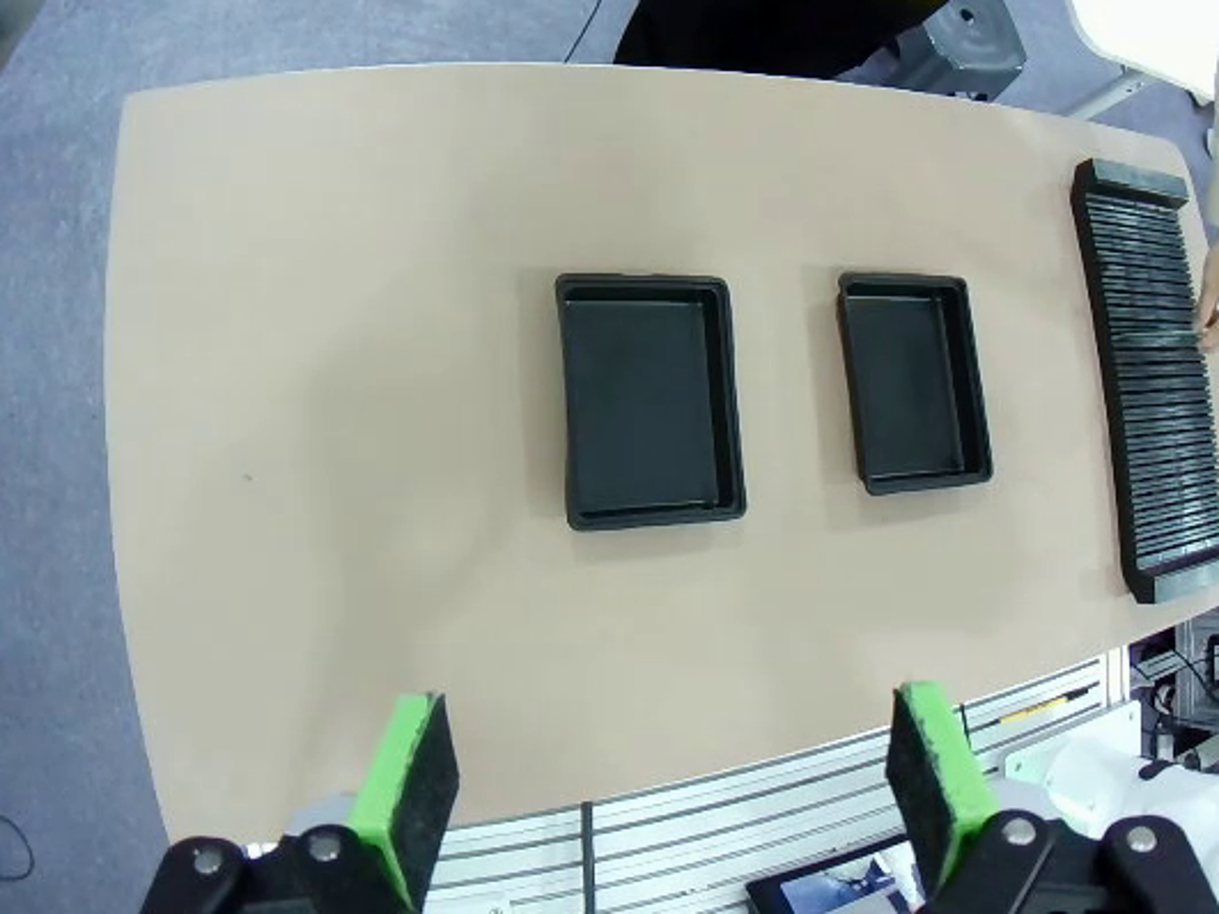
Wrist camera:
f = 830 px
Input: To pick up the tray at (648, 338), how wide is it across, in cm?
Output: 13.1 centimeters
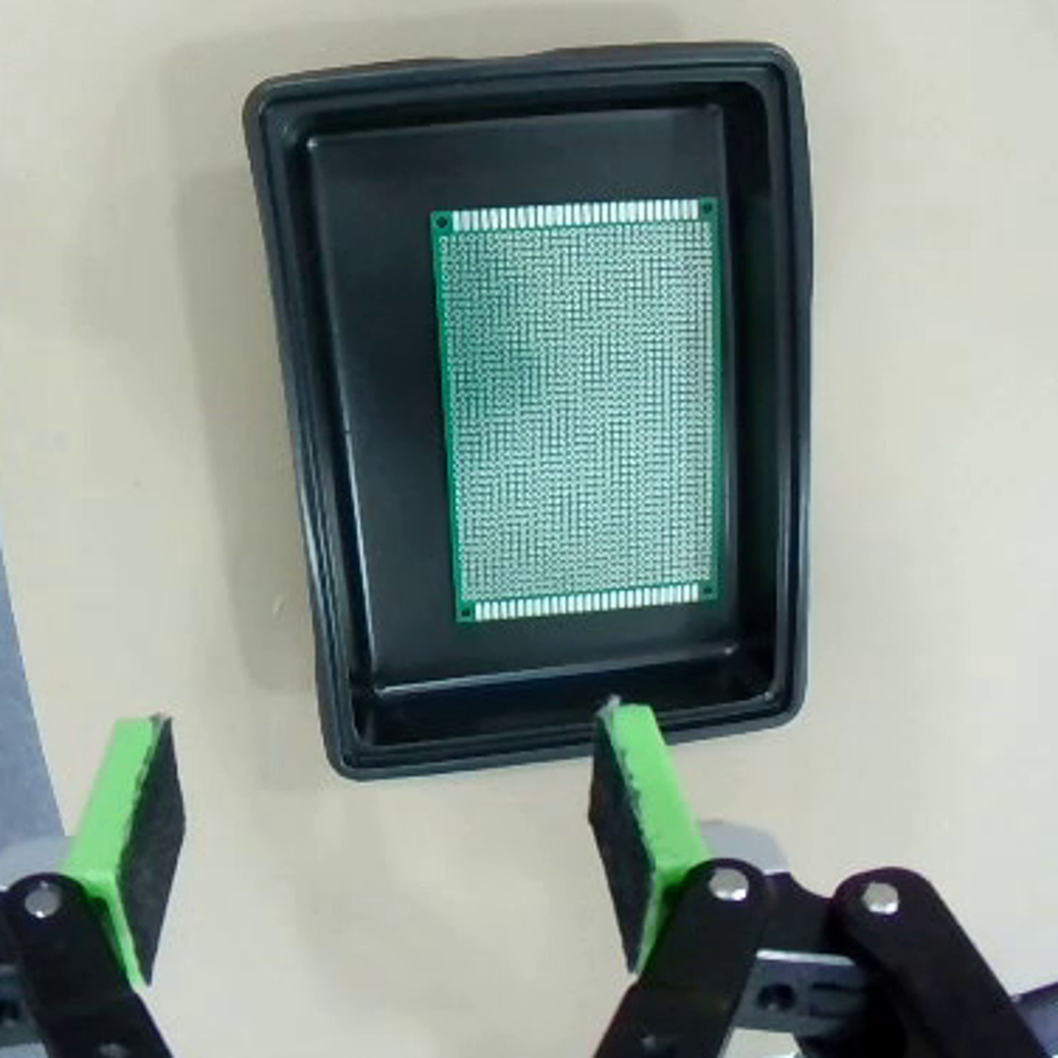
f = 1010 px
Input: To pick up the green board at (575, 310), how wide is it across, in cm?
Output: 7.9 centimeters
